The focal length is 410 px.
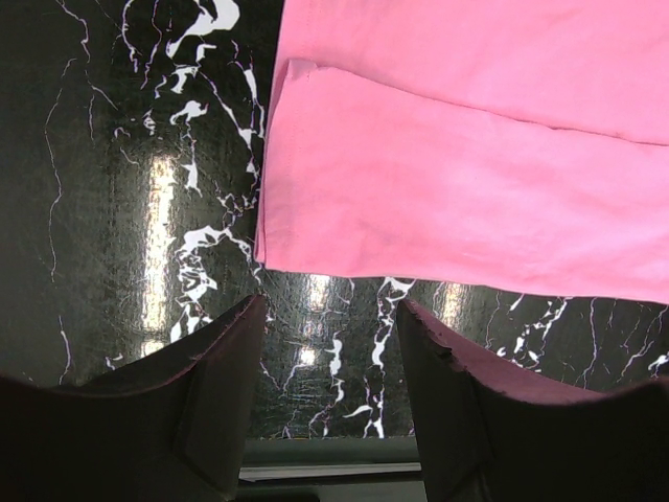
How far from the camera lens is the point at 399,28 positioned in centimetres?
25.5

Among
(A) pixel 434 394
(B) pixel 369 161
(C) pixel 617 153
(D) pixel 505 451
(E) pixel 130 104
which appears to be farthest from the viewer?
(C) pixel 617 153

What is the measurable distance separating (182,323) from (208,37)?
179 millimetres

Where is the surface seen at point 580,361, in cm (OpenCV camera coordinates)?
(21.7, 9.5, 35.8)

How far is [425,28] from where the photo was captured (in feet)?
0.848

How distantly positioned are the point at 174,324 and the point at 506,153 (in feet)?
0.858

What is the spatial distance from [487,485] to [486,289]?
10.46 inches

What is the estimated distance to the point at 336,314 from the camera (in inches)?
11.63

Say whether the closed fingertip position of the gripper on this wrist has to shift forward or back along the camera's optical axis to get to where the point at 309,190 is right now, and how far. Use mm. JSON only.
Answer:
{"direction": "forward", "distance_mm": 110}

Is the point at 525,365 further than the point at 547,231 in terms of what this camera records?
Yes

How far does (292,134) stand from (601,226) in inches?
10.18

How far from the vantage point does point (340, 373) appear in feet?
1.012

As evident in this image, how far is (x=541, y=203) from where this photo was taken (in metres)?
0.309

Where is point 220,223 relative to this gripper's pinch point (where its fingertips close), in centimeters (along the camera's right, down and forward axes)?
(-7.3, -4.0, 11.3)

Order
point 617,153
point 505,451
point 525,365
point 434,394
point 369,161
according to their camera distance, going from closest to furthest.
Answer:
point 505,451 < point 434,394 < point 369,161 < point 617,153 < point 525,365

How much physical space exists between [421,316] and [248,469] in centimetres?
26.8

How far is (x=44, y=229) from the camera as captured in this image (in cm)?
24.1

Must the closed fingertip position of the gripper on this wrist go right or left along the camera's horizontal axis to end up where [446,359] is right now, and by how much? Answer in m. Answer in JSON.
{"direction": "right", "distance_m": 0.026}

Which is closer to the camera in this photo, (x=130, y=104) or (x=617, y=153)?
(x=130, y=104)

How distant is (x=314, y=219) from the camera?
0.263 m

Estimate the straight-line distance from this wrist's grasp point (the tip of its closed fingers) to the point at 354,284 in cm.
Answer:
14.5

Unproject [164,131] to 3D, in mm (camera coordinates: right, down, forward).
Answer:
(-103, -74, 242)

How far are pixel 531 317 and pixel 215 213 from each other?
10.30 inches

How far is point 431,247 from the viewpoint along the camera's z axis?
11.71 inches

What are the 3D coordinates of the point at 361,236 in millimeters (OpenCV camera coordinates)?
(17, -12, 276)

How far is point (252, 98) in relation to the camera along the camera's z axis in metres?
0.249
